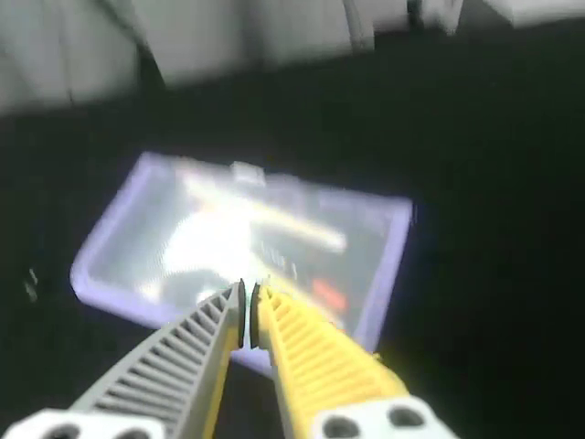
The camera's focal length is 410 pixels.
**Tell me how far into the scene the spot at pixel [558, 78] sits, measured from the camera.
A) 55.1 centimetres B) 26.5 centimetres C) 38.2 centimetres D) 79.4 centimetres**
C

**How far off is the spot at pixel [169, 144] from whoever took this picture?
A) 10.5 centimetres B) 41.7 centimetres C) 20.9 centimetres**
B

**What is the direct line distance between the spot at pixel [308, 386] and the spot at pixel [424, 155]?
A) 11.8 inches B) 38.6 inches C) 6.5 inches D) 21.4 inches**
A

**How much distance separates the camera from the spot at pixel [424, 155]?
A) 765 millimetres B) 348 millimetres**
B

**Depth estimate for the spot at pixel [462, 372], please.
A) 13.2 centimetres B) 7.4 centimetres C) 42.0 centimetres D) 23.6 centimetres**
D

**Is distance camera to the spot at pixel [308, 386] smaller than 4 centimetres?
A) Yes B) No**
B

